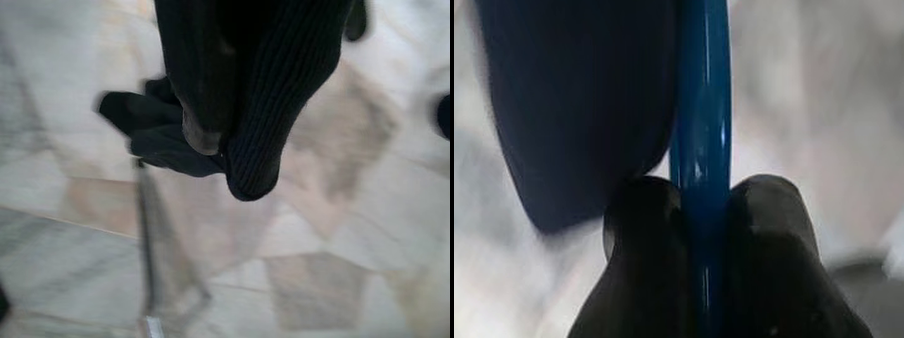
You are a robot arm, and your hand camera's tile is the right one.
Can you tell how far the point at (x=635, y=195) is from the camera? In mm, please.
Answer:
86 mm
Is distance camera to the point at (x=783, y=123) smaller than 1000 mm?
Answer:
Yep
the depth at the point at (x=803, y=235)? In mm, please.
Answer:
78 mm
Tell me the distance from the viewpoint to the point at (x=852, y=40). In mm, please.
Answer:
589 mm
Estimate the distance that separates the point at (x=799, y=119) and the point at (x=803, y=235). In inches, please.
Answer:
20.9 in
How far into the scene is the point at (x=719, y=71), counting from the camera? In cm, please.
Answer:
8.9 cm
